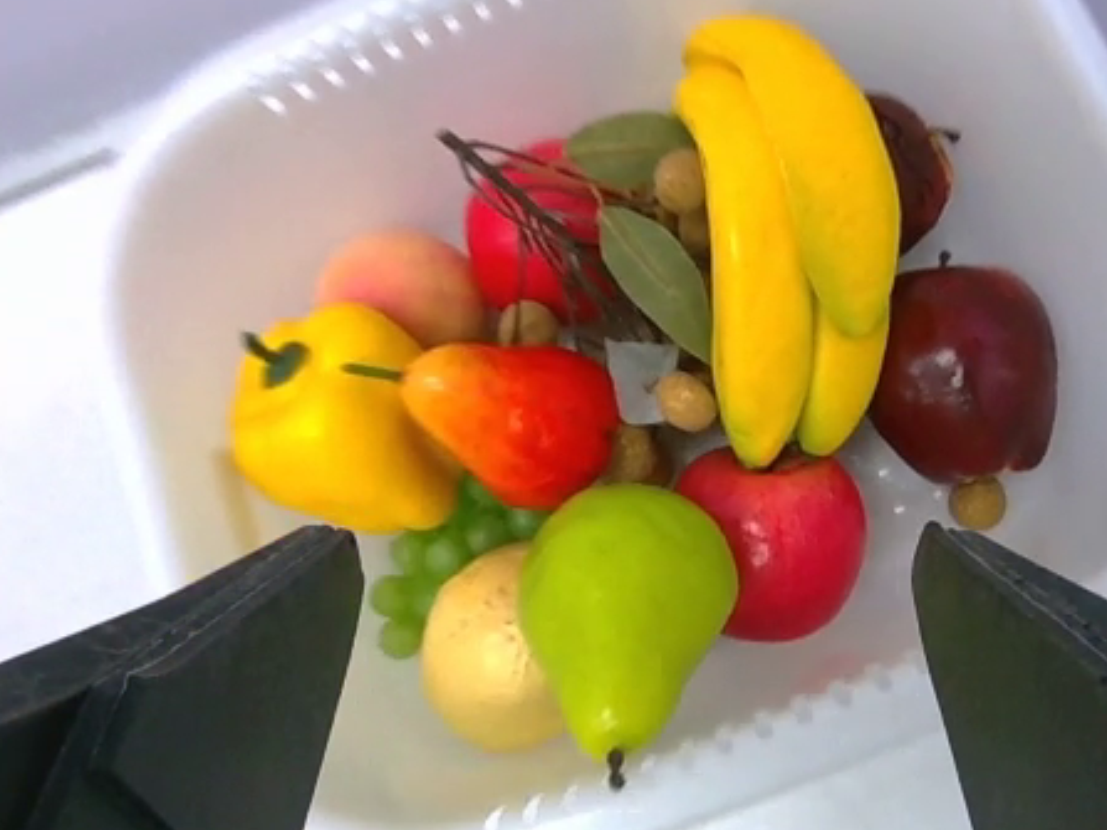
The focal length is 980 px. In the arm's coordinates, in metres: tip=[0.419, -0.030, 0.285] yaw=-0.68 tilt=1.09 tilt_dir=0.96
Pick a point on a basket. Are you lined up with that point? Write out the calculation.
Basket: pixel (803, 709)
Going straight down, the gripper lands at: (689, 584)
Gap right in the picture: about 0.034 m
Gap up in the picture: about -0.036 m
Picture right, in the arm's axes = (cos(yaw), sin(yaw)) = (cos(-0.68), sin(-0.68)) = (0.778, -0.629)
Picture up, in the arm's axes = (-sin(yaw), cos(yaw)) = (0.629, 0.778)
Move = gap right * picture right + gap up * picture up = 0.034 * (0.778, -0.629) + (-0.036) * (0.629, 0.778) = (0.004, -0.049) m
New position = tip + move = (0.419, -0.030) + (0.004, -0.049) = (0.423, -0.079) m
Length of the move = sqrt(0.004^2 + (-0.049)^2) = 0.049 m
Lined up (within 0.02 m)? 0.049 >= 0.02, so no
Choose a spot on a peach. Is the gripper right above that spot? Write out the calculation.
Peach: pixel (409, 281)
Going straight down, the gripper lands at: (689, 584)
Gap right in the picture: about -0.115 m
Gap up in the picture: about 0.124 m
Picture right, in the arm's axes = (cos(yaw), sin(yaw)) = (cos(-0.68), sin(-0.68)) = (0.778, -0.629)
Picture up, in the arm's axes = (-sin(yaw), cos(yaw)) = (0.629, 0.778)
Move = gap right * picture right + gap up * picture up = -0.115 * (0.778, -0.629) + 0.124 * (0.629, 0.778) = (-0.011, 0.169) m
New position = tip + move = (0.419, -0.030) + (-0.011, 0.169) = (0.408, 0.139) m
Length of the move = sqrt((-0.011)^2 + 0.169^2) = 0.169 m
Lined up (within 0.02 m)? 0.169 >= 0.02, so no
